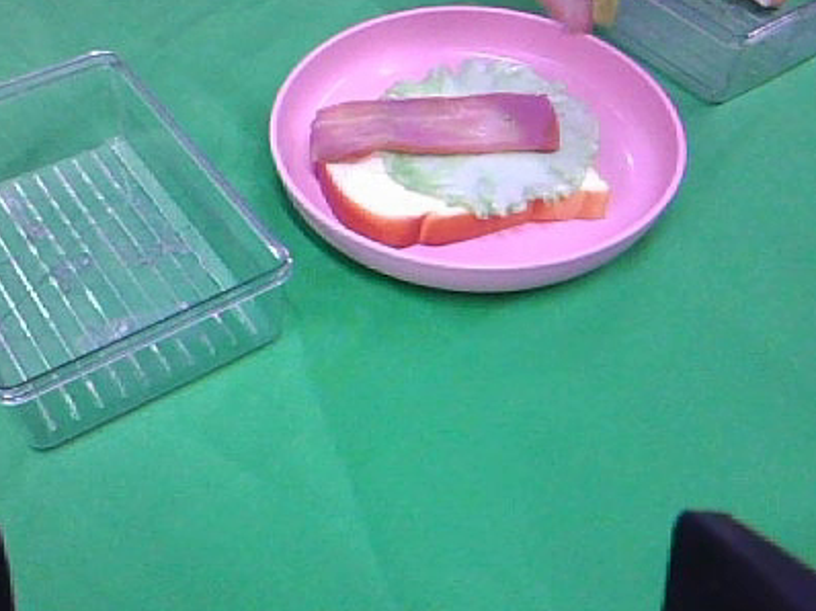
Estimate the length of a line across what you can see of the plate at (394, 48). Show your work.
True size ≈ 20.9 cm
Edge pixels: (271, 148), (685, 148)
Size in pixels = 685 − 271 = 414 px
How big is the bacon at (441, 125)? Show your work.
True size ≈ 12.5 cm
Edge pixels: (313, 132), (556, 119)
Size in pixels = √((556 − 313)² + (132 − 119)²) = 243 px
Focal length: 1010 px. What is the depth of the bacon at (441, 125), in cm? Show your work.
Distance = focal length × true size / size in pixels = 1010 × 12.5 / 243 = 52.0 cm
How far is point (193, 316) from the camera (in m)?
0.418
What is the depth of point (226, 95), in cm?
58.8
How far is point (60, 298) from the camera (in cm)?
48.3
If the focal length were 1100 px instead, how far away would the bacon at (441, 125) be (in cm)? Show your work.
Distance = focal length × true size / size in pixels = 1100 × 12.5 / 243 = 56.6 cm
